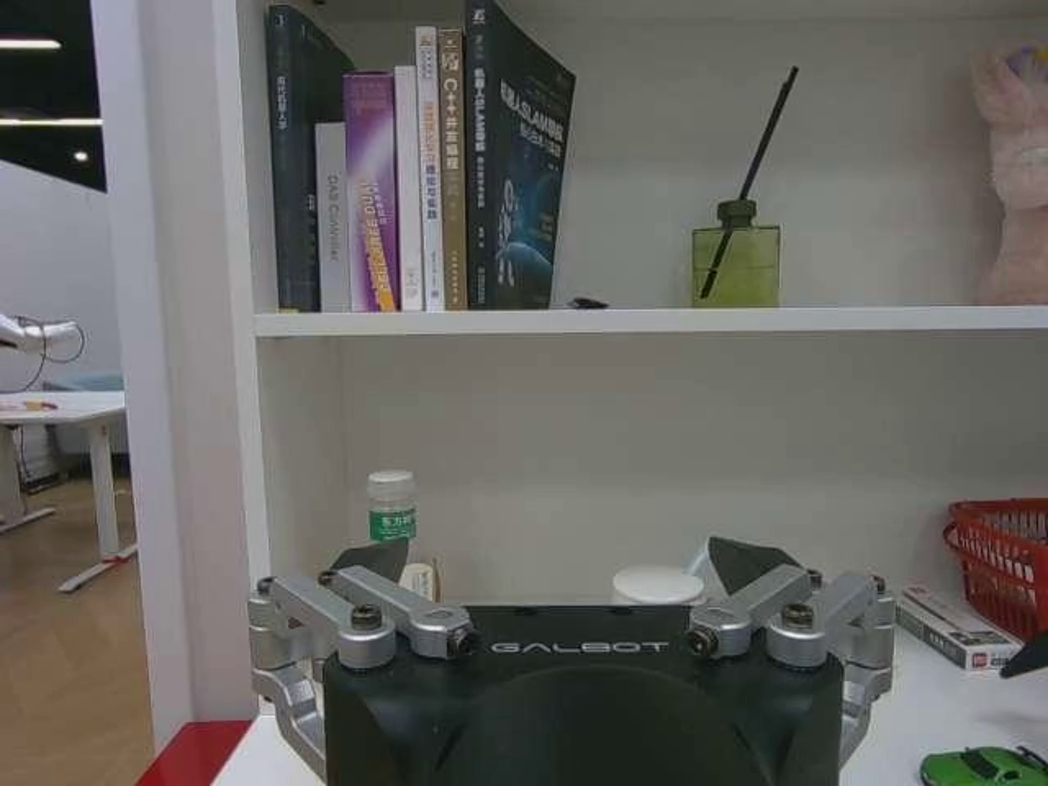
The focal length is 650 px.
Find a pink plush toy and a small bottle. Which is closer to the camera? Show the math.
Pink plush toy: at (1009, 82), depth ~ 64.7 cm
Small bottle: at (390, 487), depth ~ 56.1 cm
Compare the depths: 56.1 < 64.7
Answer: small bottle
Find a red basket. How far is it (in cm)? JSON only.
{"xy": [999, 539], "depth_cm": 67.4}
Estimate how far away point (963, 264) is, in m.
0.751
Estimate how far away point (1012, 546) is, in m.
0.654
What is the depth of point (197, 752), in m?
0.757
